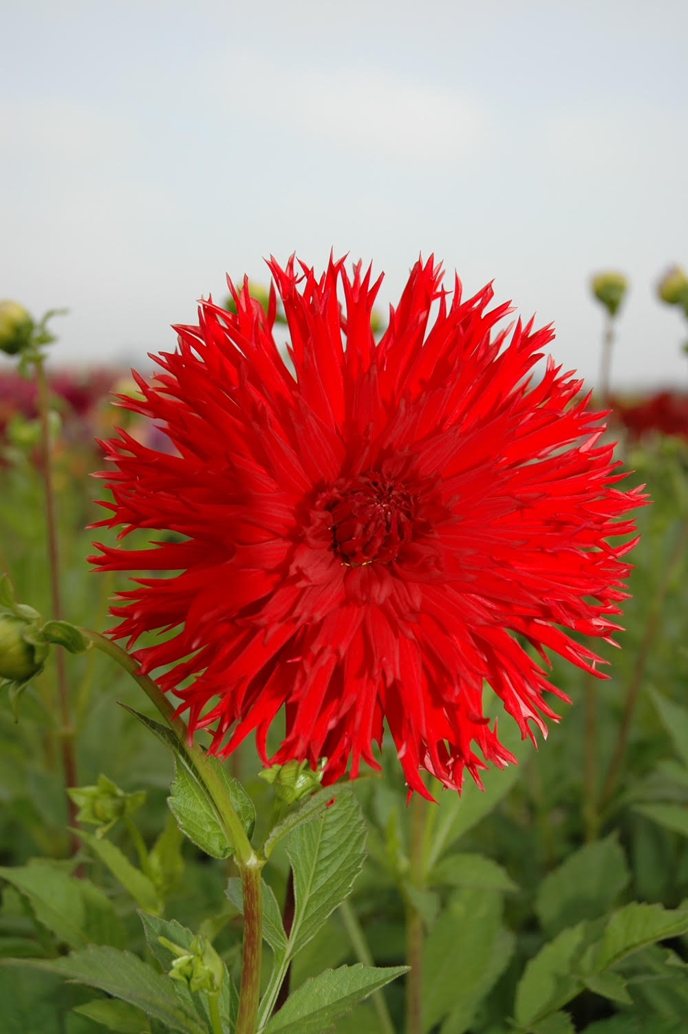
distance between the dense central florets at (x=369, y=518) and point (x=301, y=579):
0.03 meters
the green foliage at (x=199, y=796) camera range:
0.33 meters
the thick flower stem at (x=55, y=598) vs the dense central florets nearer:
the dense central florets
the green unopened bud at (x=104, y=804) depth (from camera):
0.41 meters
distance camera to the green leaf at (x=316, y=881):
0.35 meters
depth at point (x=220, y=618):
0.32 meters
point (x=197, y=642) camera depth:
0.32 meters
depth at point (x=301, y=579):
0.33 meters
